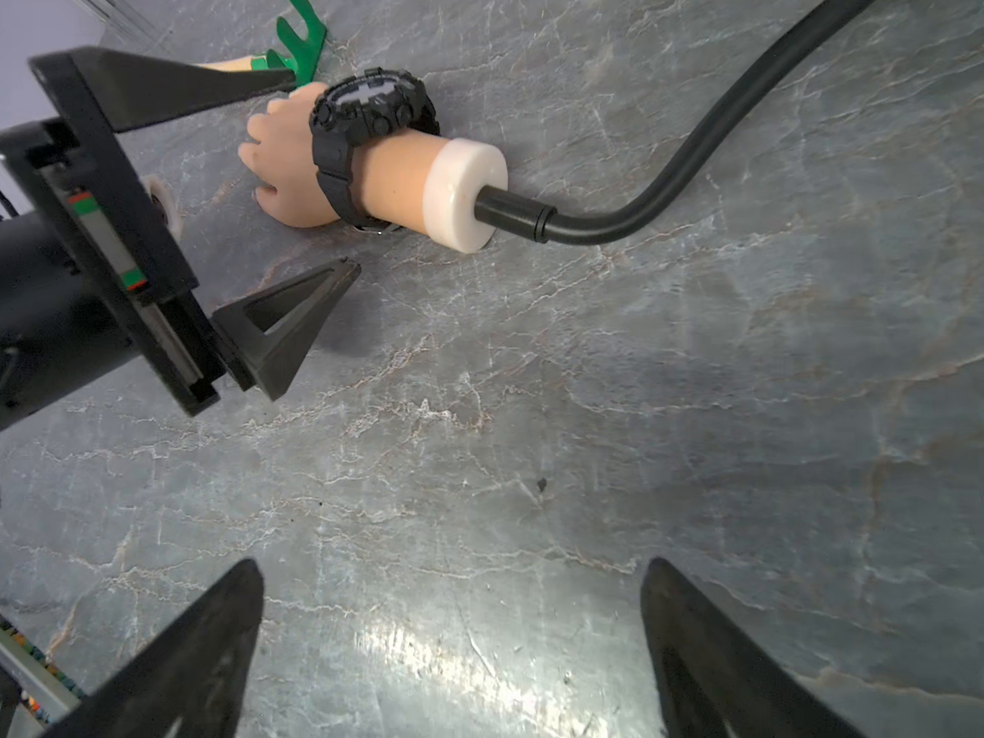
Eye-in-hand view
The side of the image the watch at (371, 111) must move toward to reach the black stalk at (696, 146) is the right.
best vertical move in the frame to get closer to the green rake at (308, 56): up
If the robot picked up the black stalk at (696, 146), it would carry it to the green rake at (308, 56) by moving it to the left in the frame.
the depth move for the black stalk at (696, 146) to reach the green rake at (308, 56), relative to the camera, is farther
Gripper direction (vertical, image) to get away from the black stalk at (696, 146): down.
